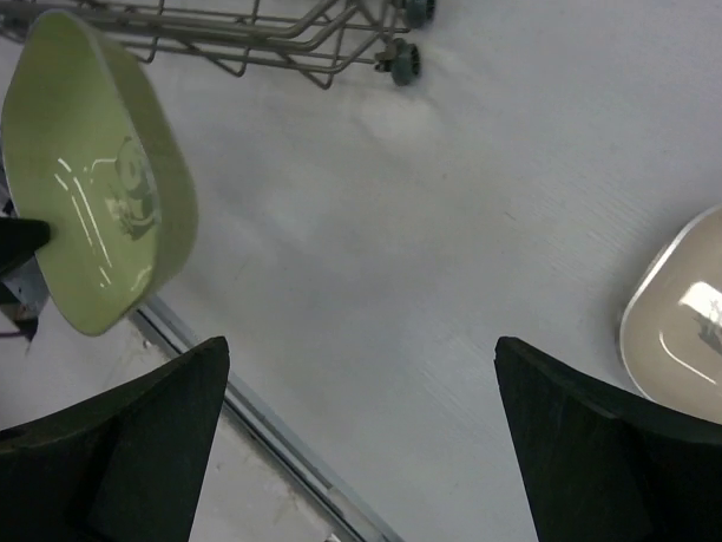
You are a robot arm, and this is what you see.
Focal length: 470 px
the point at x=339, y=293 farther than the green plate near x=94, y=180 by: 147 mm
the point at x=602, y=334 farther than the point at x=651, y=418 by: 262 mm
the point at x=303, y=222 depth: 426 mm
